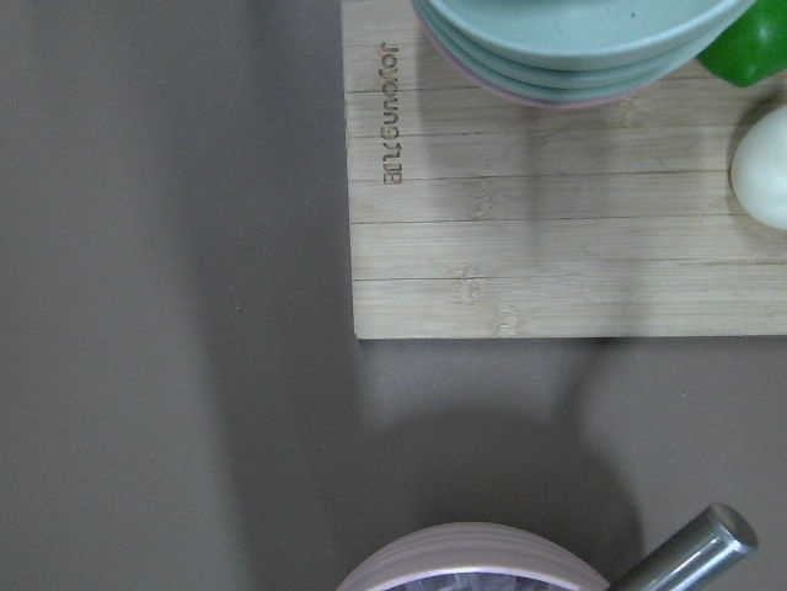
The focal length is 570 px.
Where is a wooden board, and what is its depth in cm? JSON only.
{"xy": [531, 222], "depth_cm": 29.9}
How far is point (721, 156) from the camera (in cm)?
28.7
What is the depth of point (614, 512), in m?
0.336
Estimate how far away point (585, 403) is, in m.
0.326
